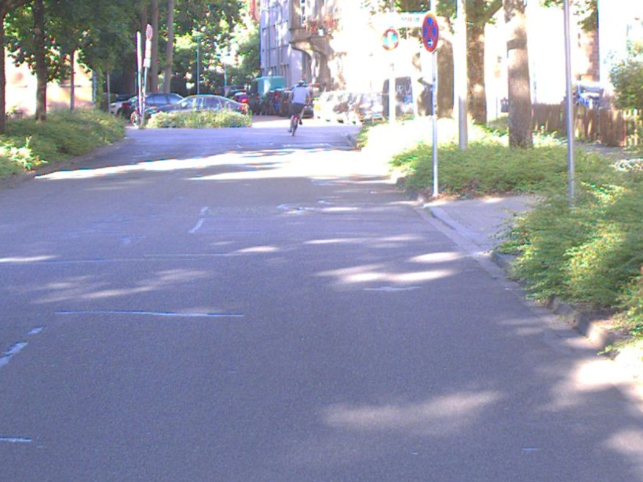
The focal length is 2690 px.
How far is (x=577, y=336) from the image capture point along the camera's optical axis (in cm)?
1696

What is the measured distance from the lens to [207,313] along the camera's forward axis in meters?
18.8

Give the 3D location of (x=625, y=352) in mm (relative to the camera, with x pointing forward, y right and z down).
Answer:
(15316, 1726, 634)

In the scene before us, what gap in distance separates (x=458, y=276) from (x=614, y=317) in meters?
4.81

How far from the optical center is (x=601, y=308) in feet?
58.6

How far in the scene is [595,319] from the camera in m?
17.6

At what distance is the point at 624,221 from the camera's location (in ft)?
64.0

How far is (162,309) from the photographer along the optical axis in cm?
1887

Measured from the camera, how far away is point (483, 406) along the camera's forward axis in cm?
1322

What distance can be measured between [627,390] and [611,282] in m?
4.26

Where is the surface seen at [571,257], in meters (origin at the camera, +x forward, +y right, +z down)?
(19.80, 1.84, 0.12)

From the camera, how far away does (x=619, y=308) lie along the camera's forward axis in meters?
17.8

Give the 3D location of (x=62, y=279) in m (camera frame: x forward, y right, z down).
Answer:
(22.30, -2.14, 0.31)

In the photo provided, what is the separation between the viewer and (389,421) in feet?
41.6
